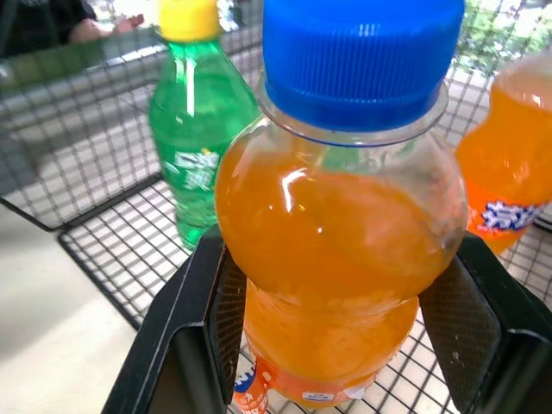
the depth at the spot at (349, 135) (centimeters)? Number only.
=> 5.5
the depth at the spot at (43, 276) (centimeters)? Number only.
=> 22.9
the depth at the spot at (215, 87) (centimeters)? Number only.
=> 17.9
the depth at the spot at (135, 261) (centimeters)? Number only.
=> 24.4
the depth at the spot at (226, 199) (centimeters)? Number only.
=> 6.8
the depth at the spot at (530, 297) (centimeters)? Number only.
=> 6.1
